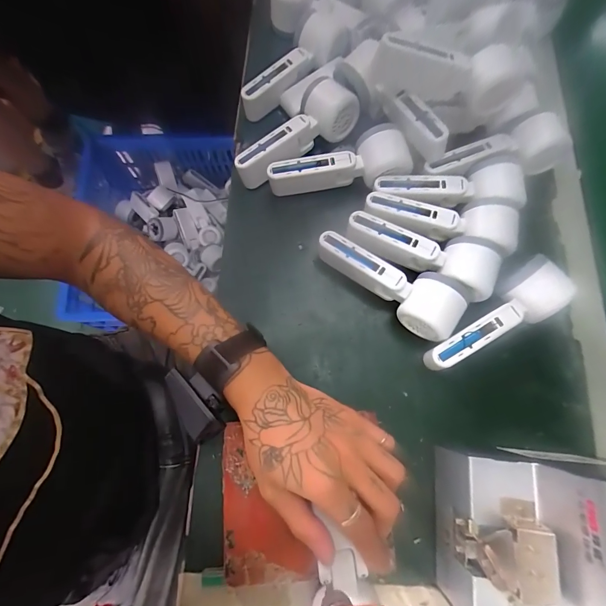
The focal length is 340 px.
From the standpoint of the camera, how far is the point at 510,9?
1.182 ft

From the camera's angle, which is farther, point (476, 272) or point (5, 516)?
point (476, 272)

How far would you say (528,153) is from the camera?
0.38m

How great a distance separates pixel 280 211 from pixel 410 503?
351mm

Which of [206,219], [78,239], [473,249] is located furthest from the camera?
[206,219]

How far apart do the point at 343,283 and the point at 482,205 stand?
170mm

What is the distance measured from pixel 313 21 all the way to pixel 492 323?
40.8 cm

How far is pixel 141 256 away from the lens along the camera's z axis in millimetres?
314

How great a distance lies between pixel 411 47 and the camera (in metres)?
0.33

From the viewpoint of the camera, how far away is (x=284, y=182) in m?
0.39

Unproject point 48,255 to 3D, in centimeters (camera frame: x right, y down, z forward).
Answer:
(-21.4, -4.0, 28.4)

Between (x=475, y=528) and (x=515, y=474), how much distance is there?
5.2cm

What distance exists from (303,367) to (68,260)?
9.58 inches

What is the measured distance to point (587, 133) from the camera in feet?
2.53

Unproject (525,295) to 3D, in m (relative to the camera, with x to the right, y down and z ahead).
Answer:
(0.227, -0.007, 0.345)

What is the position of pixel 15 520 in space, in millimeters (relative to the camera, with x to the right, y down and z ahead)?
(-210, 159, 246)

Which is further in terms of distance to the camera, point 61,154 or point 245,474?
point 61,154

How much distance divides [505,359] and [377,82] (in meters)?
0.33

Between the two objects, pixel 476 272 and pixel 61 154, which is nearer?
pixel 476 272

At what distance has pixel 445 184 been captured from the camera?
1.228 ft

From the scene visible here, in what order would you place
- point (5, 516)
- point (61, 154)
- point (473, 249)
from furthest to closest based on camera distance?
1. point (61, 154)
2. point (473, 249)
3. point (5, 516)

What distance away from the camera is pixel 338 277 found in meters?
0.39

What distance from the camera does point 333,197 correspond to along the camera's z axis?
41.9 centimetres
